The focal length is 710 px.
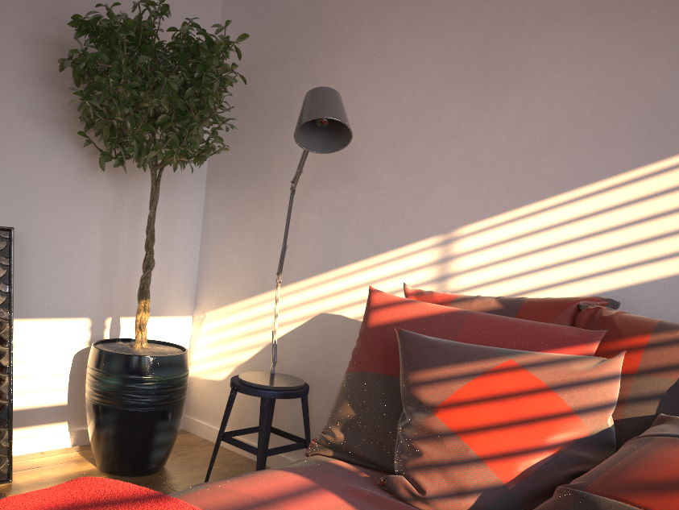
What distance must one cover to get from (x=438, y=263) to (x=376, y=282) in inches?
12.2

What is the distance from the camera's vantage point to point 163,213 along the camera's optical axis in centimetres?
356

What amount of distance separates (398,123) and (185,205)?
1.28 metres

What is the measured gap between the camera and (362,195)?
3054 mm

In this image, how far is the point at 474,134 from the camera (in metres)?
2.72

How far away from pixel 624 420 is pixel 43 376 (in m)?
2.46

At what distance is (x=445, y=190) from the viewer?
2.79m

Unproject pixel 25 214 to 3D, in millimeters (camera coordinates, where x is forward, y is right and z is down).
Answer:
(3035, -1341, -171)

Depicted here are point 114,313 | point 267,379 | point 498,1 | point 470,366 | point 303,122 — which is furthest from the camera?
point 114,313

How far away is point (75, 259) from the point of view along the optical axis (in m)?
3.22

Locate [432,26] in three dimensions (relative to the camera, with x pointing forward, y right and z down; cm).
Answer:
(287, 36, -89)

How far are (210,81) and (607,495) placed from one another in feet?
7.23

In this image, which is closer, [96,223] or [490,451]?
[490,451]

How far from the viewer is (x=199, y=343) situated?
3723 mm

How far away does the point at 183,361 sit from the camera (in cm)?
305

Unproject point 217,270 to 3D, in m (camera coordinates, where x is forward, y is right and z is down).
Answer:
(3.65, -0.63, 0.08)

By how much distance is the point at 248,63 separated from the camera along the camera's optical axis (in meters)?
3.57

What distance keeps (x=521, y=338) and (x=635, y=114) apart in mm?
862

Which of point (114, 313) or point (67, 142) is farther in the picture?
point (114, 313)

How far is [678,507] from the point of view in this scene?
1.23 meters

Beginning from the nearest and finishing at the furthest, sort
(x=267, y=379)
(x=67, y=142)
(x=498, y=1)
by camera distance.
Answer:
(x=498, y=1) < (x=267, y=379) < (x=67, y=142)

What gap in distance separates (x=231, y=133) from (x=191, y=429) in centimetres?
155

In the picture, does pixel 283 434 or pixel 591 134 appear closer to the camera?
pixel 591 134
